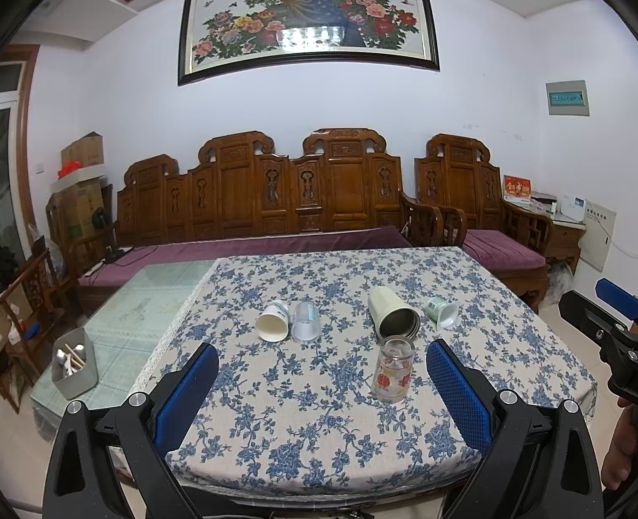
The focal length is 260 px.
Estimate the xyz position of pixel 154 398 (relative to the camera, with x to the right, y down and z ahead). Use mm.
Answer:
(-57, 47, 67)

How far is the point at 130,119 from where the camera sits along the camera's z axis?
4.620ft

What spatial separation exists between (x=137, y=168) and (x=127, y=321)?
4.938ft

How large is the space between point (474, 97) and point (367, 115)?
2.807 feet

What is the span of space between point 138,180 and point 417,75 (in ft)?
6.996

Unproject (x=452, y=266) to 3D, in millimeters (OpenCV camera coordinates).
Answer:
(466, 22, 821)

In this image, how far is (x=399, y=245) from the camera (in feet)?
4.382

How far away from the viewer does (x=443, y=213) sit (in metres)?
1.168

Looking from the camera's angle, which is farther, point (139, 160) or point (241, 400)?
point (139, 160)

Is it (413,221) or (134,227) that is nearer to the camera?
(413,221)

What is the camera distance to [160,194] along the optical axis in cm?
157.9

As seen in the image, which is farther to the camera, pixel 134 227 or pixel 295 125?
pixel 134 227

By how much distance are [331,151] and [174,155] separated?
111.3 cm

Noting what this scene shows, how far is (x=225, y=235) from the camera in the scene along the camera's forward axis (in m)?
1.627

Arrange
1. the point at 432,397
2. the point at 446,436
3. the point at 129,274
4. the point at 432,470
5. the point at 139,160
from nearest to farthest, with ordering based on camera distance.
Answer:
1. the point at 432,470
2. the point at 446,436
3. the point at 432,397
4. the point at 129,274
5. the point at 139,160

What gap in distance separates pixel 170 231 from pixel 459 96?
7.463ft

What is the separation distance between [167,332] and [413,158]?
1.663 metres

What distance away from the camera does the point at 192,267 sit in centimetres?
92.2

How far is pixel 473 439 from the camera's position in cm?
5.9

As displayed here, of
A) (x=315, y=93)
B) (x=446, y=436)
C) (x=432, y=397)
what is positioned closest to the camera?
(x=446, y=436)

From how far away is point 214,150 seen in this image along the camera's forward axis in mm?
1535

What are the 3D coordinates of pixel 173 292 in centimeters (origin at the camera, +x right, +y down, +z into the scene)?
(-48.1, 10.4, 75.3)

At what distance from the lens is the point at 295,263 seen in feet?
2.941
